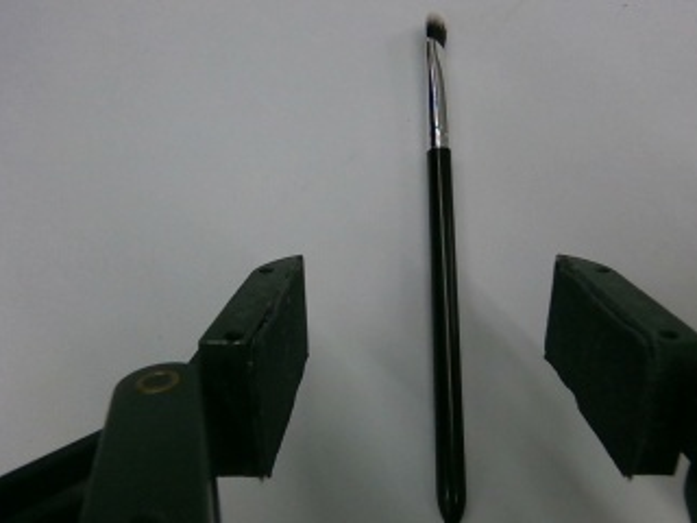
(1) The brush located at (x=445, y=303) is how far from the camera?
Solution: Close to 12.7 cm.
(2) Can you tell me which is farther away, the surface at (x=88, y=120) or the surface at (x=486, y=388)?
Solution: The surface at (x=88, y=120) is the more distant one.
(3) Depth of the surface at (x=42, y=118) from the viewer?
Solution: It's roughly 16.0 cm from the lens.
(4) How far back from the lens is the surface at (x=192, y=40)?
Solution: 16.7 cm.
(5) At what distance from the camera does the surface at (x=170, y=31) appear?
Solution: Depth: 16.9 cm.
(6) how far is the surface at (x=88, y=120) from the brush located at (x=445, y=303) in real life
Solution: Somewhere around 12.8 cm.
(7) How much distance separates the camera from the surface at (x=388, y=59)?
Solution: 15.9 cm.
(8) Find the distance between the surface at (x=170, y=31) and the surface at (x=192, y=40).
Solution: Approximately 0.9 cm.
